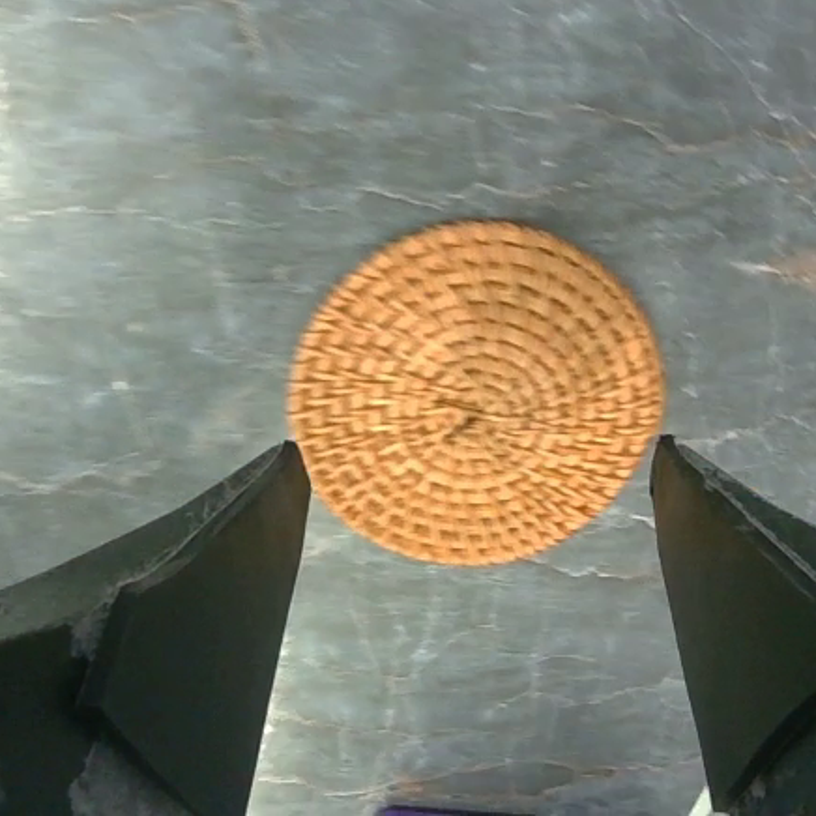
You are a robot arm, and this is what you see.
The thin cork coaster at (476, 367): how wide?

roughly 96 mm

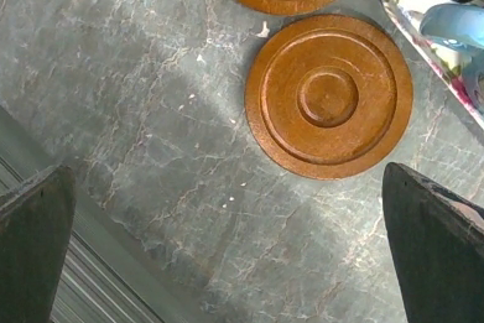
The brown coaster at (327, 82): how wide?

roughly 108 mm

